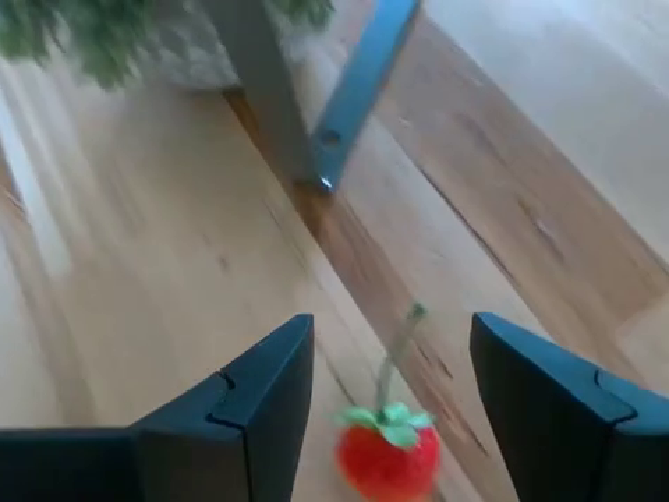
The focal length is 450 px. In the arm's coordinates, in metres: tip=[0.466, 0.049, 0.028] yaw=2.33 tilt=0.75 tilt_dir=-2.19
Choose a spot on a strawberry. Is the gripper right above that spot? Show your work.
Strawberry: pixel (386, 451)
Going straight down, the gripper lands at: (409, 348)
Offset right in the image ≈ -0.007 m
Offset up in the image ≈ -0.028 m
Image right, in the arm's axes = (cos(yaw), sin(yaw)) = (cos(2.33), sin(2.33)) = (-0.688, 0.725)
Image up, in the arm's axes = (-sin(yaw), cos(yaw)) = (-0.725, -0.688)
Move = offset right × image right + offset up × image up = -0.007 × (-0.688, 0.725) + (-0.028) × (-0.725, -0.688) = (0.025, 0.014) m
Goal = tip + move = (0.466, 0.049) + (0.025, 0.014) = (0.491, 0.063) m
Length of the move = √(0.025² + 0.014²) = 0.029 m
Lined up (within 0.02 m)? 0.029 ≥ 0.02, so no
